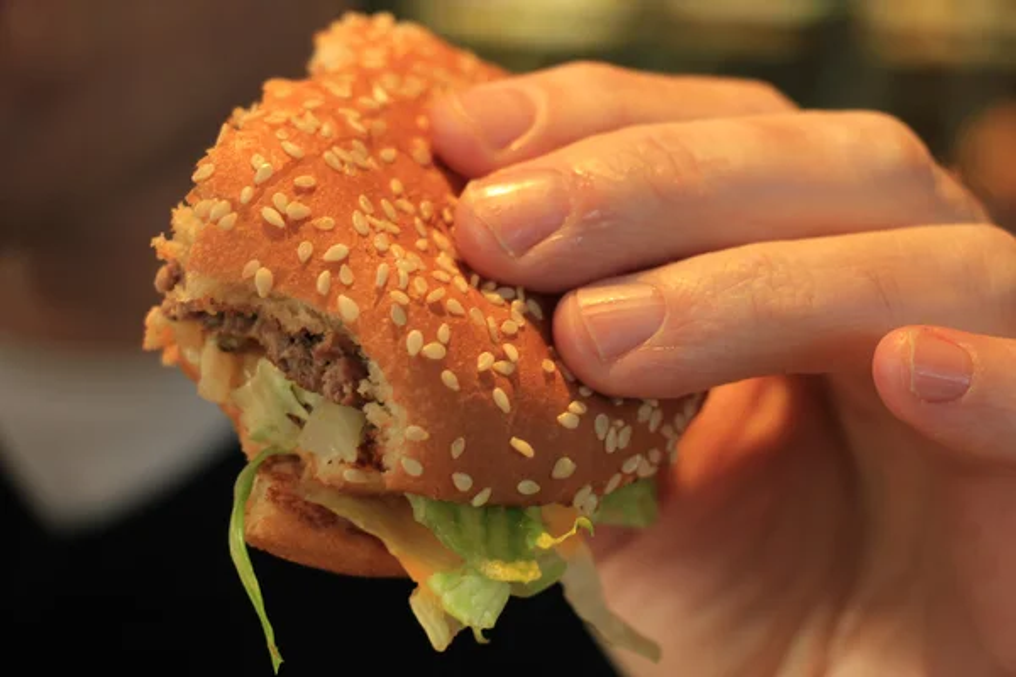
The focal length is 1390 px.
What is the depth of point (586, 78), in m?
0.231
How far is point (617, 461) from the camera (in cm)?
21.4
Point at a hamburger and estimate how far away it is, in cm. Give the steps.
Location: (388, 354)
Edges: (256, 105), (647, 654)
Size in pixels = √((647 - 256)² + (654 - 105)²) = 674 px
Real size ≈ 10.0 cm
Distance = focal length × real size / size in pixels = 1390 × 10.0 / 674 = 20.6 cm
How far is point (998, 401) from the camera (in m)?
0.206
